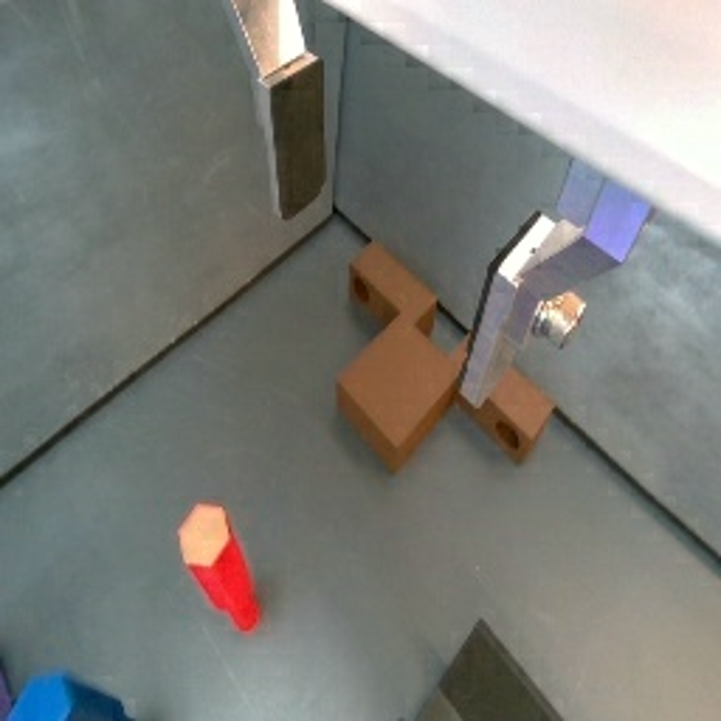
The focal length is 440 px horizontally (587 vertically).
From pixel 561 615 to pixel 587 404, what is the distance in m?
0.116

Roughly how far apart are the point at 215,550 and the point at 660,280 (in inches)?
12.30

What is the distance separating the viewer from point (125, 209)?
33.7cm

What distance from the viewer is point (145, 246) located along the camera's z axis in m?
0.346

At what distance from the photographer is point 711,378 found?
0.287 m

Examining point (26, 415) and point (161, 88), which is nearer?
point (26, 415)

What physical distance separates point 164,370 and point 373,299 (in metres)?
0.176

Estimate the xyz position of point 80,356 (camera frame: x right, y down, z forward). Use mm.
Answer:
(-202, -4, 325)

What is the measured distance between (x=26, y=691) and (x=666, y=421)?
1.210ft

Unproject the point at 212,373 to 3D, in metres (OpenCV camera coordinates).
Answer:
(-0.112, 0.006, 0.356)

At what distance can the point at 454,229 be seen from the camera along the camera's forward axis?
378mm

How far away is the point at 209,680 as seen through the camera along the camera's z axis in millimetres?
255

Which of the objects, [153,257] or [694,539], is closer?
[694,539]

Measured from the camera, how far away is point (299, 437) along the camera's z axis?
33.0cm

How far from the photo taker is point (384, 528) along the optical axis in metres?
0.298

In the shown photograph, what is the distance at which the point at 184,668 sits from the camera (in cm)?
25.7

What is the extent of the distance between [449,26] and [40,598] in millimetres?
330

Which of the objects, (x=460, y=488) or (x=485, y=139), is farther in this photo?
(x=485, y=139)

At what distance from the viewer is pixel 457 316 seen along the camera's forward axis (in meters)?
0.375

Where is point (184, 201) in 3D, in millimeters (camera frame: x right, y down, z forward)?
(-137, -100, 360)

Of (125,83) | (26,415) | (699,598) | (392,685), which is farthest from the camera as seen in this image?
(125,83)

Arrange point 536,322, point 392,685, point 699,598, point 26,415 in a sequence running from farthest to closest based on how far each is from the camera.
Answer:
point 26,415, point 699,598, point 392,685, point 536,322
